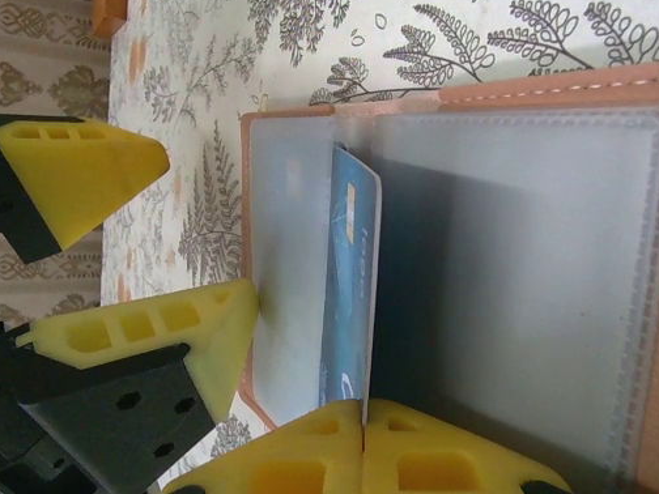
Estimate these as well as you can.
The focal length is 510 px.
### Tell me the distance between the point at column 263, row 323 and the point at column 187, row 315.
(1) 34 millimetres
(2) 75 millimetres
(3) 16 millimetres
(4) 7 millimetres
(1) 34 millimetres

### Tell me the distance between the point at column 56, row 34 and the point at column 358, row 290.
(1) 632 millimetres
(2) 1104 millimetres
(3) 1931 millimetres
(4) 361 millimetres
(1) 632 millimetres

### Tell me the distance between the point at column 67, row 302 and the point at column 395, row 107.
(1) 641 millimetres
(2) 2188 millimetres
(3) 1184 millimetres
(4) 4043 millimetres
(1) 641 millimetres

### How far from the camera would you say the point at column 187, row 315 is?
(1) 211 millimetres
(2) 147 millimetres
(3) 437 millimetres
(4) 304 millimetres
(2) 147 millimetres

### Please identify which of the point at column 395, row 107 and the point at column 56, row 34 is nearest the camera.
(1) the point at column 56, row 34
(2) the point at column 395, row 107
(2) the point at column 395, row 107

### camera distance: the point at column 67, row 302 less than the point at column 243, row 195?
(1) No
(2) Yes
(1) No

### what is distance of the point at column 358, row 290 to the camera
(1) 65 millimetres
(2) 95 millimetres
(2) 95 millimetres

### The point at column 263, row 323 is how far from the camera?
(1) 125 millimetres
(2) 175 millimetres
(2) 175 millimetres

